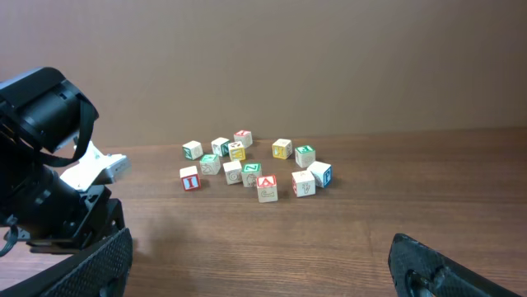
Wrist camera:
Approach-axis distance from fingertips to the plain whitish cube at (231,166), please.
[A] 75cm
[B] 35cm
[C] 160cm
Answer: [B] 35cm
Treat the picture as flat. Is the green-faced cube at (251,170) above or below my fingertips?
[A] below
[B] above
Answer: [B] above
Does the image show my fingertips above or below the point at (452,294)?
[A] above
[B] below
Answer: [A] above
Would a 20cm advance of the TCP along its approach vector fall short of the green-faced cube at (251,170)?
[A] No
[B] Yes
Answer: [B] Yes
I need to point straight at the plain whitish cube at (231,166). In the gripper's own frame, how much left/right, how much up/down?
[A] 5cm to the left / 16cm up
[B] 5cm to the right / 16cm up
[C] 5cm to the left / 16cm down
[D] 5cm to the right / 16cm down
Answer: [C] 5cm to the left / 16cm down
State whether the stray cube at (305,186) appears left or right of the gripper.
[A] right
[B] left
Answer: [A] right
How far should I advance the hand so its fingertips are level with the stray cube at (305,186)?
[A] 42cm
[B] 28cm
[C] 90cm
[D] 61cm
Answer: [B] 28cm
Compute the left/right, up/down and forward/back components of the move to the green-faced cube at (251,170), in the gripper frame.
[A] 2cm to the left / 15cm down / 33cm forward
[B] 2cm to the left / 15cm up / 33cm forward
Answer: [A] 2cm to the left / 15cm down / 33cm forward
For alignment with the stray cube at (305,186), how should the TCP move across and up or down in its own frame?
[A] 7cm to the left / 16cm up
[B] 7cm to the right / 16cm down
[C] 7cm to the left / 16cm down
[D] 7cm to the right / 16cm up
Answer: [B] 7cm to the right / 16cm down
